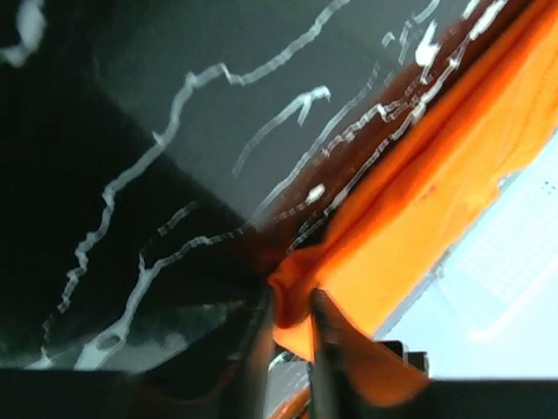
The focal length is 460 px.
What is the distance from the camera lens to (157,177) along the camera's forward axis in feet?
0.254

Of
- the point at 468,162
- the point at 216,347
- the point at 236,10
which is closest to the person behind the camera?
the point at 236,10

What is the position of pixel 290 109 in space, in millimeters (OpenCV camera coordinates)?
(2, -20, 95)

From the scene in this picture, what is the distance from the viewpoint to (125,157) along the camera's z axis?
70mm

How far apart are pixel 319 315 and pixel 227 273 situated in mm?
27

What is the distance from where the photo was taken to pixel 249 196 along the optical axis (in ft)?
0.344

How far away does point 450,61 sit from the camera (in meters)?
0.146

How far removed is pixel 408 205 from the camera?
0.162 meters

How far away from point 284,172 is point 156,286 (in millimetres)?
39

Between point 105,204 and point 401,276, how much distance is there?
18.5cm

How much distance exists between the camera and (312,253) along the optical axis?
149 mm

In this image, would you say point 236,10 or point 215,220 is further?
point 215,220

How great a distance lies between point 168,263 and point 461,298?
0.628 metres

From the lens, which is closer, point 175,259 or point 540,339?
point 175,259

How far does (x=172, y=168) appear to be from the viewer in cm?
7.9

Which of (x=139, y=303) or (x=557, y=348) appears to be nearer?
(x=139, y=303)

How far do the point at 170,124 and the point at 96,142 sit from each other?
12mm

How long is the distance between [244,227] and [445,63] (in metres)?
0.083

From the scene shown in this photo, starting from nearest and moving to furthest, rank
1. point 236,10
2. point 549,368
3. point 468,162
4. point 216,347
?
point 236,10
point 216,347
point 468,162
point 549,368

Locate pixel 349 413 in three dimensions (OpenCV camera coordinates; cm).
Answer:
(0.9, 2.7, 5.9)

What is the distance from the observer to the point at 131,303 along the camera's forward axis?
0.314 ft

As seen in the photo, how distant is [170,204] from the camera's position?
8.5cm

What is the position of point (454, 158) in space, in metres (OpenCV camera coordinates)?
(0.064, -0.018, 0.166)
